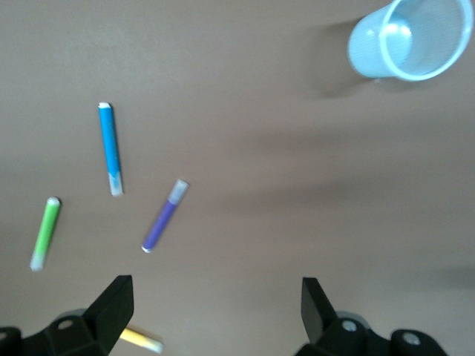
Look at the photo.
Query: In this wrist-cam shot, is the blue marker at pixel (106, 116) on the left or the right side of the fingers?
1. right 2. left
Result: 2. left
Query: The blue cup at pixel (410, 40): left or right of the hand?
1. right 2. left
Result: 1. right
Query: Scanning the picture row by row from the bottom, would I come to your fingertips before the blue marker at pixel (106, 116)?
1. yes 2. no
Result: 1. yes
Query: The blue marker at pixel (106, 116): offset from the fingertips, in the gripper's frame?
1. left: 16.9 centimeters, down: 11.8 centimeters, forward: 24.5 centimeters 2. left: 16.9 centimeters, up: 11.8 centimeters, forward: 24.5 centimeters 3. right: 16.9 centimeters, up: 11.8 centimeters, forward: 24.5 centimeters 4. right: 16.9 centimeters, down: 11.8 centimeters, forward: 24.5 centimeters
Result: 2. left: 16.9 centimeters, up: 11.8 centimeters, forward: 24.5 centimeters
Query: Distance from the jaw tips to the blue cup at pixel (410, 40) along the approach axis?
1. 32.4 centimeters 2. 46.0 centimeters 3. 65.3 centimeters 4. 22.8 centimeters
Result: 4. 22.8 centimeters
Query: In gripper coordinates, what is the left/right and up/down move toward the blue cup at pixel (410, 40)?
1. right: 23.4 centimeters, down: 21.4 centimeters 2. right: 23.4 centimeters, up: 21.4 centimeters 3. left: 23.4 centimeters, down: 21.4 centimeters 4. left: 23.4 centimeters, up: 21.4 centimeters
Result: 2. right: 23.4 centimeters, up: 21.4 centimeters
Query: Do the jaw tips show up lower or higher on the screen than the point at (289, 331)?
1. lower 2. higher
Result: 2. higher
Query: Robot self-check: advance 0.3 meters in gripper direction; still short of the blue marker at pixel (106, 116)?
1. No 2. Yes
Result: 1. No
